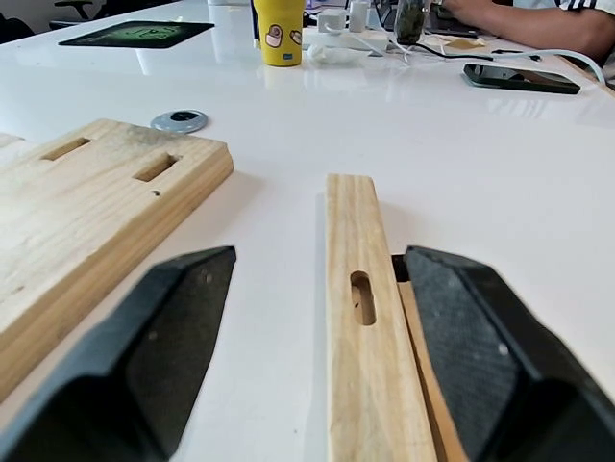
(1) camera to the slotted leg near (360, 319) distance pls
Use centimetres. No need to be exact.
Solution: 13 centimetres
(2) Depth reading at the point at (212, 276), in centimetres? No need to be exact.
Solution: 8 centimetres
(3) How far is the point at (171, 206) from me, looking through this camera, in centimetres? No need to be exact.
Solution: 19 centimetres
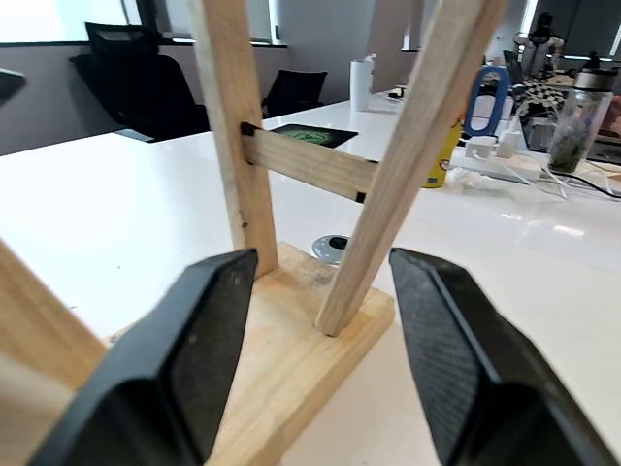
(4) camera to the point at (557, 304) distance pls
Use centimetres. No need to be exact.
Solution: 27 centimetres
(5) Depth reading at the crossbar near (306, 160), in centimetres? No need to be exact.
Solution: 17 centimetres
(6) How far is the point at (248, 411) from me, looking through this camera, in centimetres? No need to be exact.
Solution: 16 centimetres
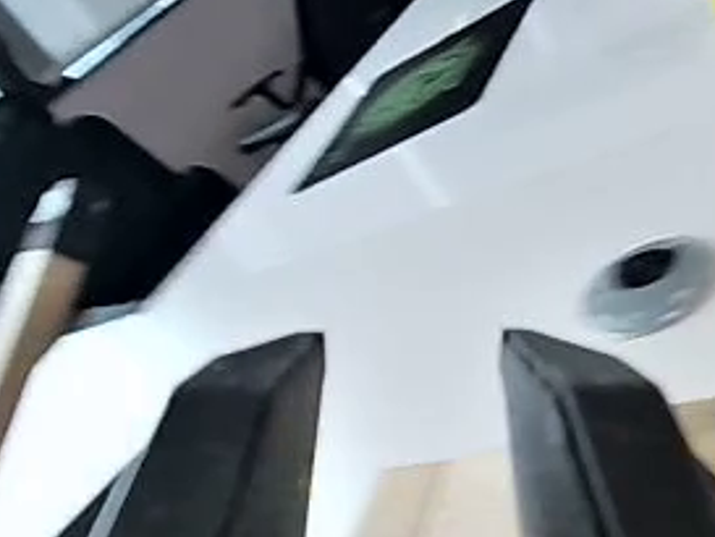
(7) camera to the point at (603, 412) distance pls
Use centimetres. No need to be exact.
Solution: 7 centimetres
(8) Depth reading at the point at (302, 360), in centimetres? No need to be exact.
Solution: 9 centimetres
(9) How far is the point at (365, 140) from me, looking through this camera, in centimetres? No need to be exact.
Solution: 80 centimetres
